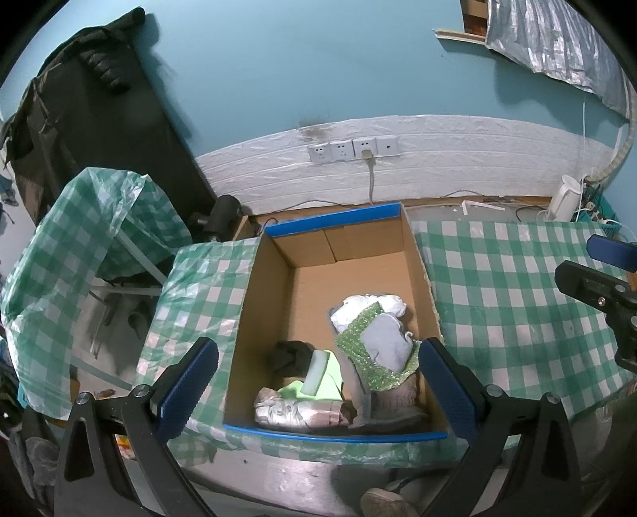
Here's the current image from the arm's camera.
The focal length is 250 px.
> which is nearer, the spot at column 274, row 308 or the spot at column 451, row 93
spot at column 274, row 308
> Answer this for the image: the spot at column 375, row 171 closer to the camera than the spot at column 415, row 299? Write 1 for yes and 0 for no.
0
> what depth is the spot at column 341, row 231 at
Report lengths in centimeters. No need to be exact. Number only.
39
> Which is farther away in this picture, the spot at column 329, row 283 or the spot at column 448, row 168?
spot at column 448, row 168
